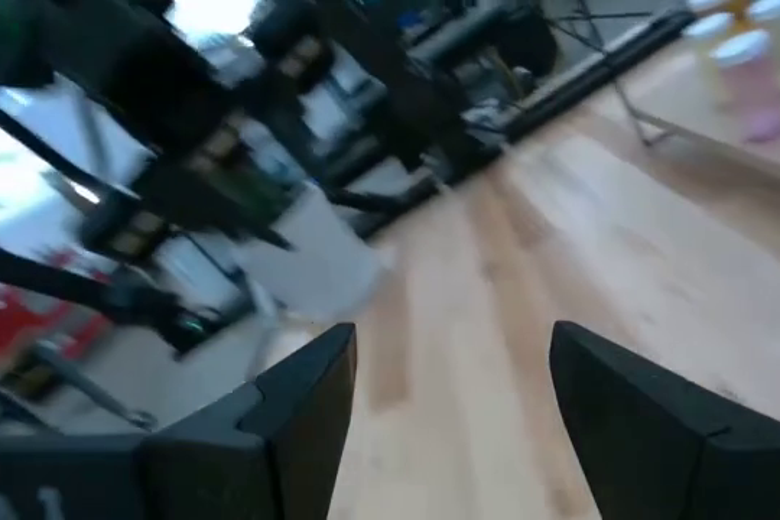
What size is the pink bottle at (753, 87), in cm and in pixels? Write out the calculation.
Physical size ~ 6.6 cm
Endpoints: (736, 36), (770, 138)
Size in the image = sqrt((770 - 736)**2 + (138 - 36)**2) = 108 px
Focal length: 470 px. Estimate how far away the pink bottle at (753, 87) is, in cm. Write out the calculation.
Distance = focal length * physical size / size in the image = 470 * 6.6 / 108 = 28.7 cm
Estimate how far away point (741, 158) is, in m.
0.30
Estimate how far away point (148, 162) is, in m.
0.25
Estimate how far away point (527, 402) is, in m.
0.30
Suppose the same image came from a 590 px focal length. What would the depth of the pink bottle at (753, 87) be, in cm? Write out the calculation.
Distance = focal length * physical size / size in the image = 590 * 6.6 / 108 = 36.1 cm
